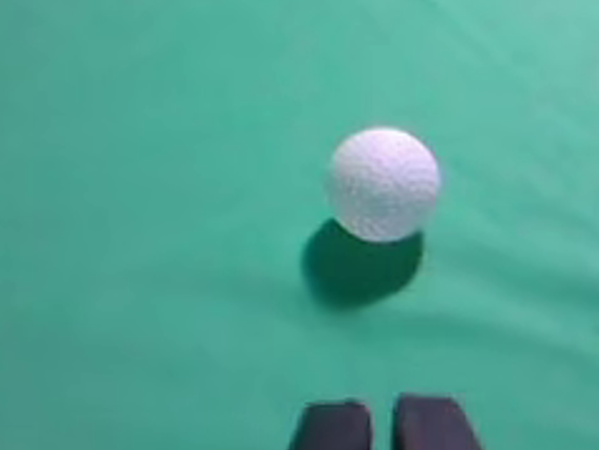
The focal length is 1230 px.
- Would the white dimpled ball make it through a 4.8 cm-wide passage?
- Yes.
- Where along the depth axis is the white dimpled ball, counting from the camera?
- Seen from the camera, the white dimpled ball lies at a depth of 41.2 cm.
